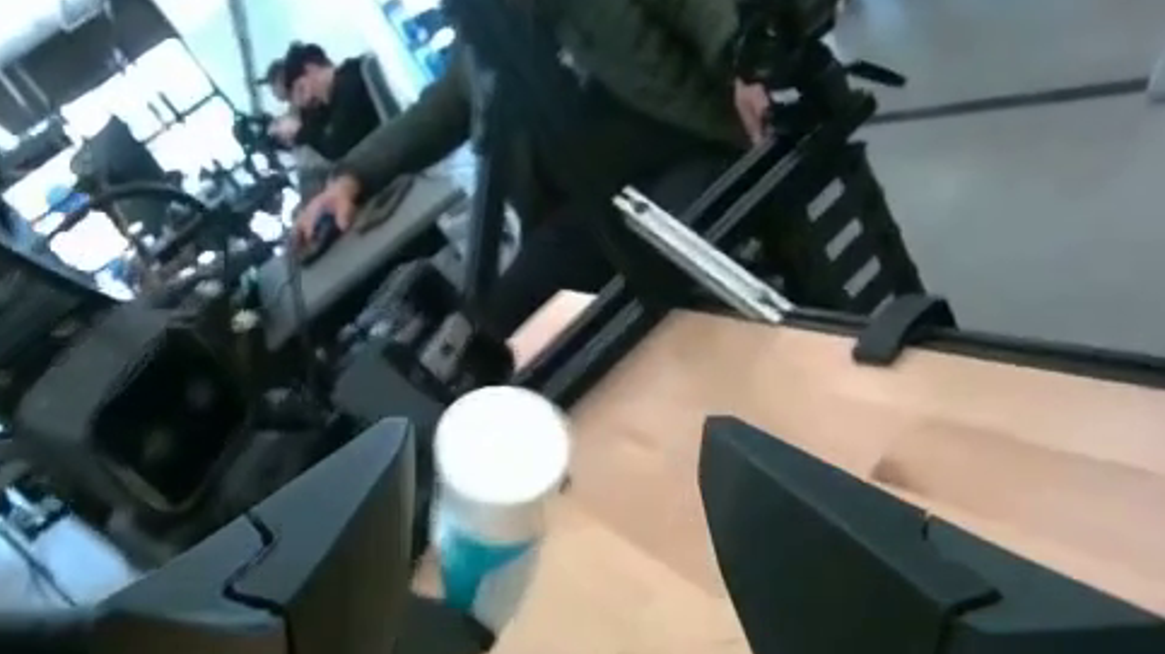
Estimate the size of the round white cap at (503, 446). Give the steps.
Physical size ~ 2.2 cm
Edge pixels: (435, 446), (568, 446)
Size in pixels = 568 - 435 = 133 px
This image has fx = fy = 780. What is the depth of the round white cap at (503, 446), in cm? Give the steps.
Depth = focal length * physical size / size in pixels = 780 * 2.2 / 133 = 12.9 cm
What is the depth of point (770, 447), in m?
0.093
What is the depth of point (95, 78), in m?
4.121
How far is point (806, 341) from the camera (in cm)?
50.3
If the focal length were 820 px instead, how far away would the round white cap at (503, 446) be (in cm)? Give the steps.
Depth = focal length * physical size / size in pixels = 820 * 2.2 / 133 = 13.6 cm
